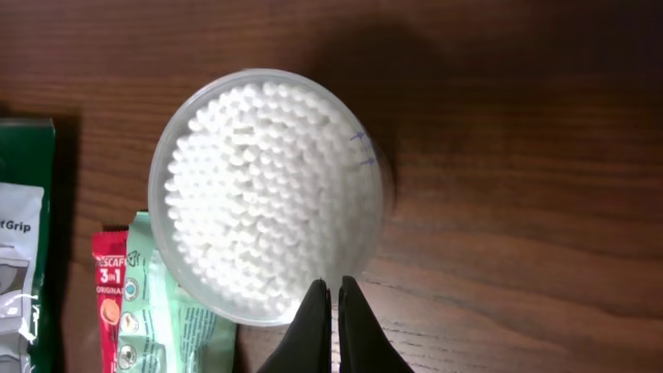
- Camera-to-cotton-swab tub at (269, 192) range? A rough figure will do.
- 13 cm.
- Does pixel (450, 173) appear deeper in the image than pixel (354, 146)?
- Yes.
- Is it pixel (305, 173) or pixel (526, 195) that's closer to the camera?
- Pixel (305, 173).
- Quick check: how far is the cotton-swab tub at (269, 192) from pixel (440, 306)? A rough figure will do.
- 10 cm.
